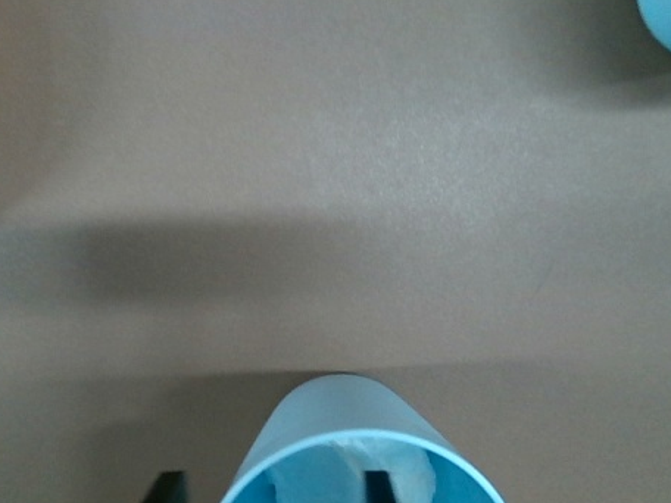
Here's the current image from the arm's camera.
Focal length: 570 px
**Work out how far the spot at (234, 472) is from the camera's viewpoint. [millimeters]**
204mm

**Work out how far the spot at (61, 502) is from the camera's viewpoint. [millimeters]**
202mm

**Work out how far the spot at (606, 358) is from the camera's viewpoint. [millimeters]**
207mm

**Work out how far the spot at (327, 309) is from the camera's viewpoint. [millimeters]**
201mm

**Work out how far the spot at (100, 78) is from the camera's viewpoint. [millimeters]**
192mm

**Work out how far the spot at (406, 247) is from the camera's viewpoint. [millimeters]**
201mm

